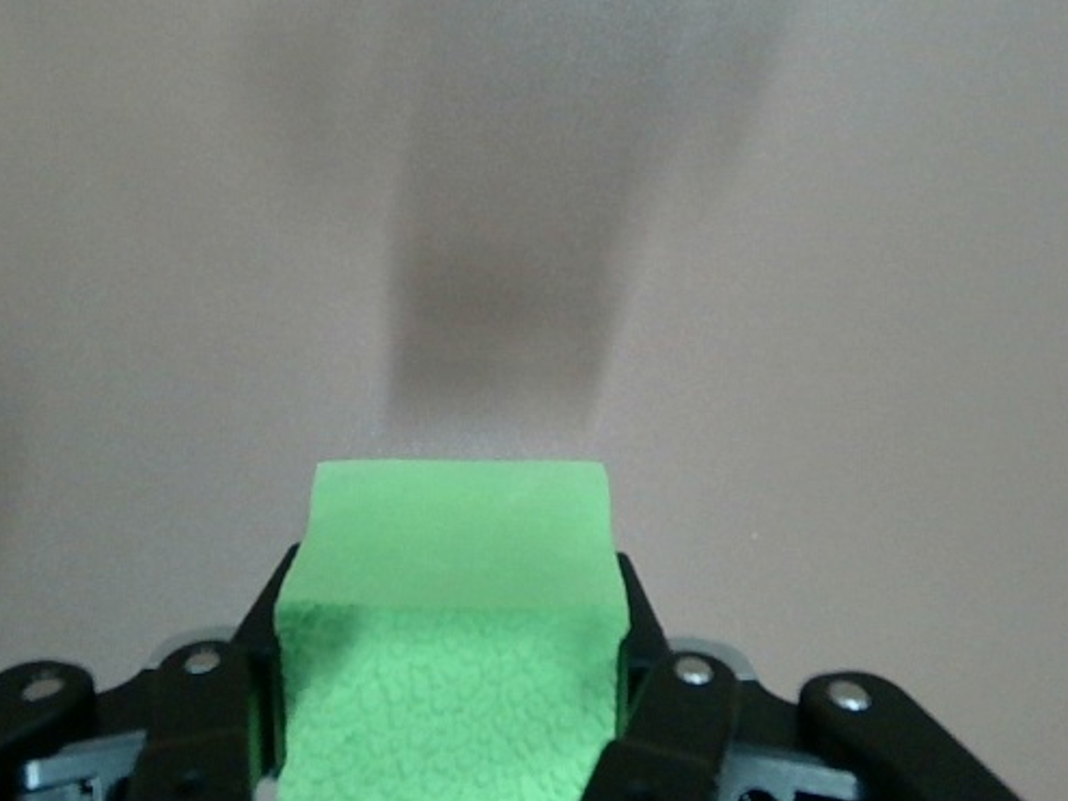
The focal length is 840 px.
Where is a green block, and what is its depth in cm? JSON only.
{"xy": [452, 605], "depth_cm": 12.7}
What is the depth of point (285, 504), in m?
0.267
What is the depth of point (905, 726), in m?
0.101
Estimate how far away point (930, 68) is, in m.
0.240
